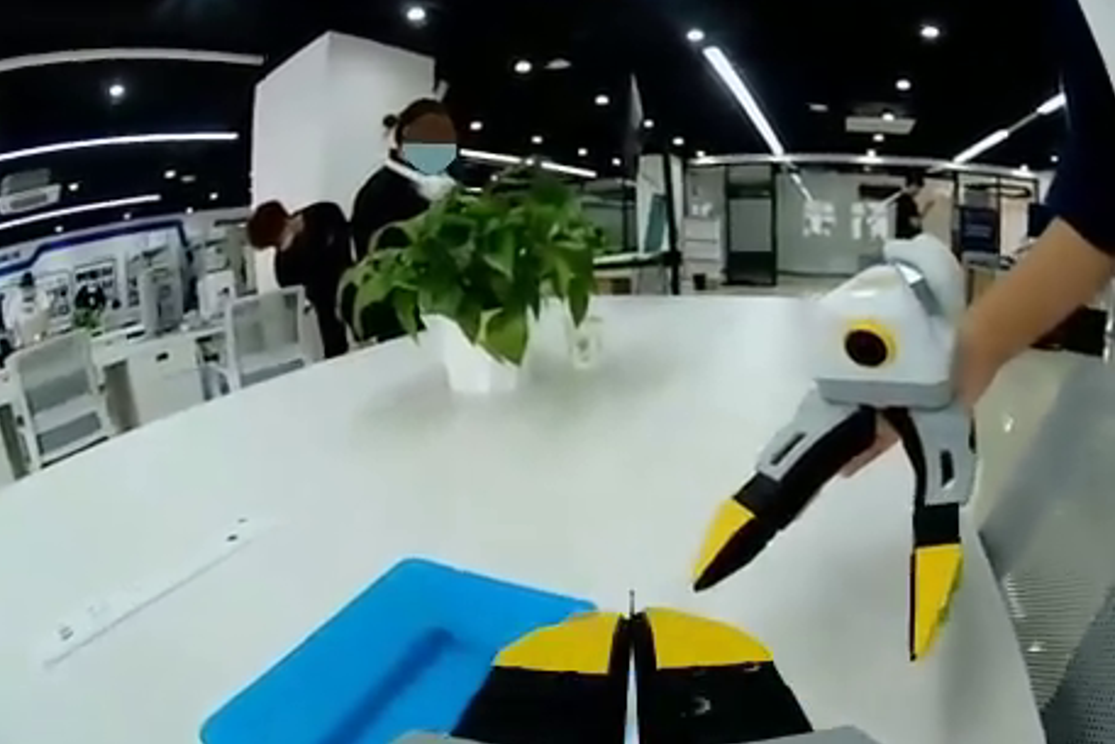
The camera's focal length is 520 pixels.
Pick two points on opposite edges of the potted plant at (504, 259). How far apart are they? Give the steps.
Actual span ≈ 28.3 cm
Endpoints: (428, 328), (574, 198)
Span in the image = √((574 − 428)² + (328 − 198)²) = 195 px
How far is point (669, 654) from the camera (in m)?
0.09
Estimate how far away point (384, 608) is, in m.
0.24
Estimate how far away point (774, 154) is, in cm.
531.3
